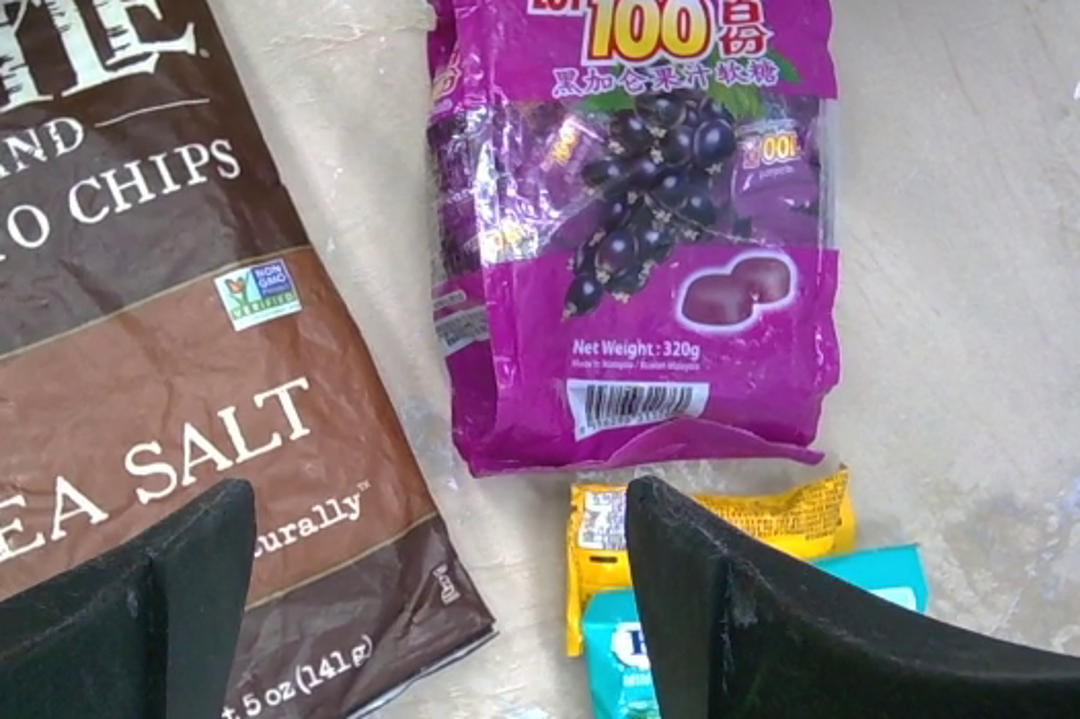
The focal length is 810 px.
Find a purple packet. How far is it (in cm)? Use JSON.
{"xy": [629, 134], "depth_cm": 24.7}
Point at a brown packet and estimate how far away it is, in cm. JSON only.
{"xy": [58, 309], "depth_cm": 24.3}
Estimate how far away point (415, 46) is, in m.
0.30
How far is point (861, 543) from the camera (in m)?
0.33
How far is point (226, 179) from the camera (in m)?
0.25
